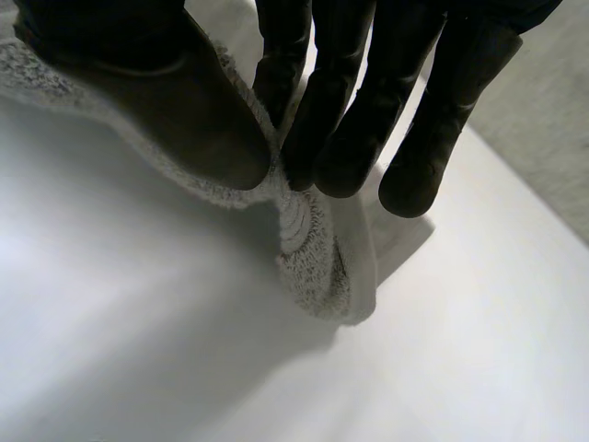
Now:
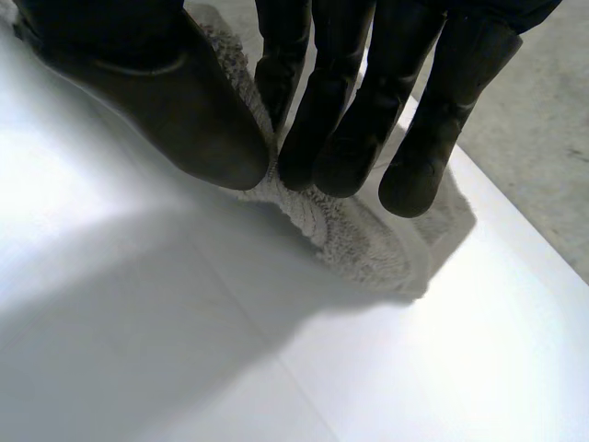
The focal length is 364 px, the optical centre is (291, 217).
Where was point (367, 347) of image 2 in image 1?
[385, 302]
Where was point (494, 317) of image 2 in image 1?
[491, 286]
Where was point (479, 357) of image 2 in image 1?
[472, 314]
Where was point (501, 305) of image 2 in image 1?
[499, 277]
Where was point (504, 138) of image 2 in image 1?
[524, 132]
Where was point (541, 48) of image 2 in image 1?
[556, 52]
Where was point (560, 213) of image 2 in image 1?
[576, 198]
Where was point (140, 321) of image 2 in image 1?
[254, 282]
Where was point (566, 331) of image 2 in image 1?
[562, 299]
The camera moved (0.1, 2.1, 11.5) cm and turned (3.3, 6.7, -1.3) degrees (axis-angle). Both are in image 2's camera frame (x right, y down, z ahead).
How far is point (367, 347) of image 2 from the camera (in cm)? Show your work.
Same point in image 1: (385, 302)
Lens distortion: small
With the camera's turn undone = (385, 302) rotated by (-3.3, -6.7, 1.3) degrees = (340, 324)
Disparity in x = 340 - 367 = -27 px
Pixels from centre = 340 - 291 = 49 px
Depth = (focal length * move right - pixels from centre * move ahead) / disparity = (364 * 0.1 - 49 * 11.5) / (-27) = (36.4 - 563.5) / (-27) = -527.1 / (-27) = 19.5 cm
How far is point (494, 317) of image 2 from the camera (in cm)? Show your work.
Same point in image 1: (491, 286)
Lens distortion: small
With the camera's turn undone = (491, 286) rotated by (-3.3, -6.7, 1.3) degrees = (439, 307)
Disparity in x = 439 - 494 = -55 px
Pixels from centre = 439 - 291 = 148 px
Depth = (focal length * move right - pixels from centre * move ahead) / disparity = (364 * 0.1 - 148 * 11.5) / (-55) = (36.4 - 1702) / (-55) = -1665.6 / (-55) = 30.3 cm
